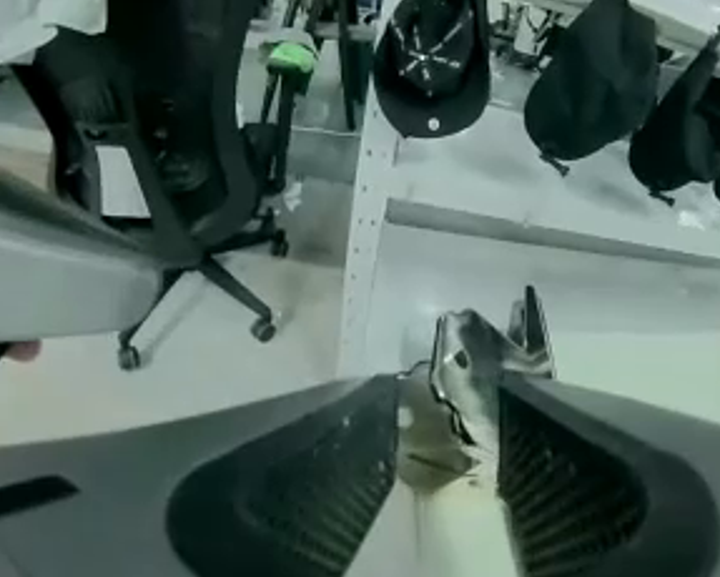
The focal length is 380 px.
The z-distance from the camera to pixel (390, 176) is twenty-one inches.
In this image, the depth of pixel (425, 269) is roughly forty-five inches.
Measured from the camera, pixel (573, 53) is thirteen inches away.
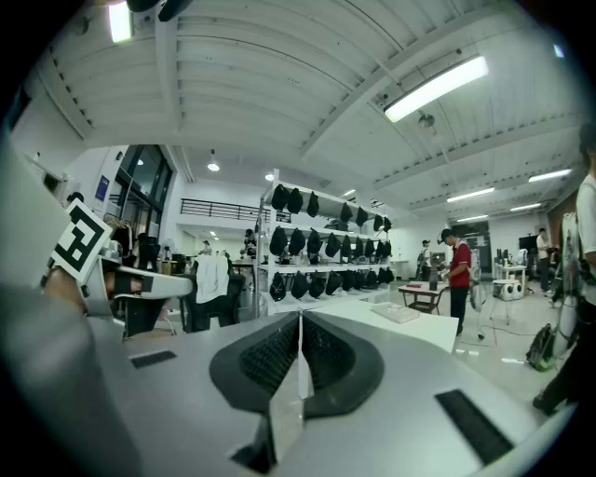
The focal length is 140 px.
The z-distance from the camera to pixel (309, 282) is fifty-four inches.
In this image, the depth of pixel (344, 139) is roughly seventy-one inches.
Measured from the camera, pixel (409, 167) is eighty-six inches away.
